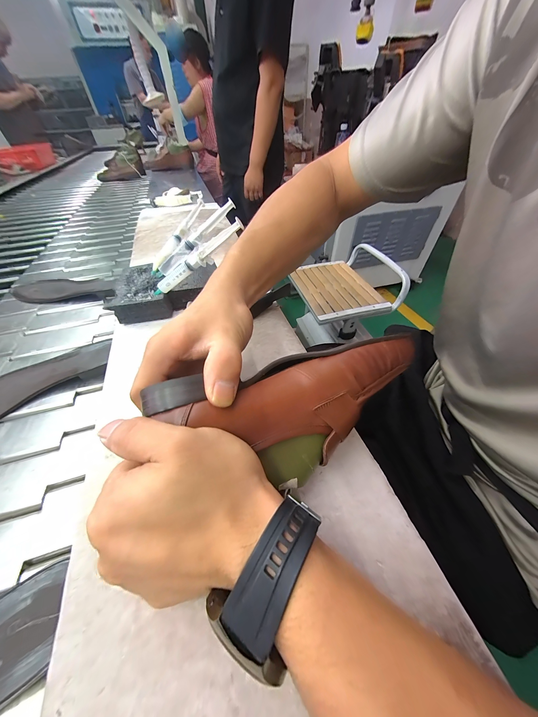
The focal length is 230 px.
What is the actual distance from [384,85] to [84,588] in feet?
4.532

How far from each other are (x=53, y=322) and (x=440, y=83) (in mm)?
643

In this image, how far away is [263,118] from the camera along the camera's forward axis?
0.884 meters

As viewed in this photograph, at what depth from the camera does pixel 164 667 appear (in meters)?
0.130

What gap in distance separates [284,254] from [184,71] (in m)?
2.264

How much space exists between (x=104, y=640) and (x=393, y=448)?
1.172 feet

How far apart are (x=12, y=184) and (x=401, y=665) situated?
2.229 m

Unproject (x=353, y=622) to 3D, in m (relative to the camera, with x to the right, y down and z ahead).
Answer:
(0.034, 0.106, 0.090)

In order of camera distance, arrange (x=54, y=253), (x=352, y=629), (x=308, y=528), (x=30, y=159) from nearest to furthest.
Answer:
(x=352, y=629)
(x=308, y=528)
(x=54, y=253)
(x=30, y=159)

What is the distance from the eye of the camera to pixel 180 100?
1.530 m

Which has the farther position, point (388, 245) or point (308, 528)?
point (388, 245)

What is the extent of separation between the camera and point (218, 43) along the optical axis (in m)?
0.872

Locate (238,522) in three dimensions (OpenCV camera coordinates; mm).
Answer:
(-15, 83, 114)

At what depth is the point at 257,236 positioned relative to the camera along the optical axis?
244 millimetres

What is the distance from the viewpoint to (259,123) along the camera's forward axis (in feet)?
2.912

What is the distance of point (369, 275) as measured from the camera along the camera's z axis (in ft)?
5.499

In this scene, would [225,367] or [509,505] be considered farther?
[509,505]

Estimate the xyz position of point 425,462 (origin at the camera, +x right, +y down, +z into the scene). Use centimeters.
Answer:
(21.6, 14.3, 31.2)

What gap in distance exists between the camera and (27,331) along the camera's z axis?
0.422 meters

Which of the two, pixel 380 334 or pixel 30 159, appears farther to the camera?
pixel 30 159

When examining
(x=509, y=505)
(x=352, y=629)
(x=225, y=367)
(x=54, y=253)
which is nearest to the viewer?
(x=352, y=629)

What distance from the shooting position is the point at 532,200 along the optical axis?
16.1 cm
